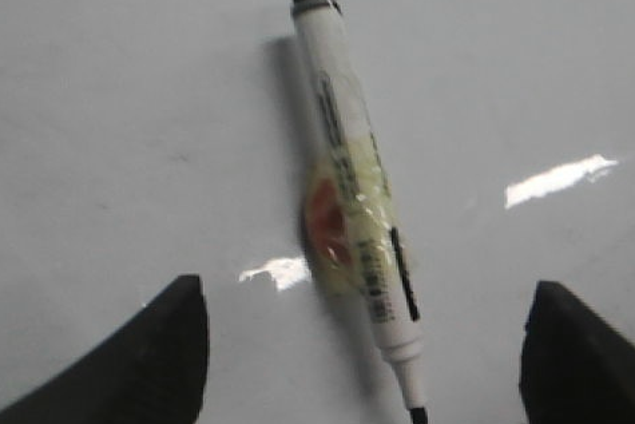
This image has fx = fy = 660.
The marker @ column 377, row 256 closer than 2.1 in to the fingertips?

No.

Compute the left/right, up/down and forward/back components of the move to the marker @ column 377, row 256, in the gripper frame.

0.1 in to the right, 1.1 in down, 2.8 in forward.

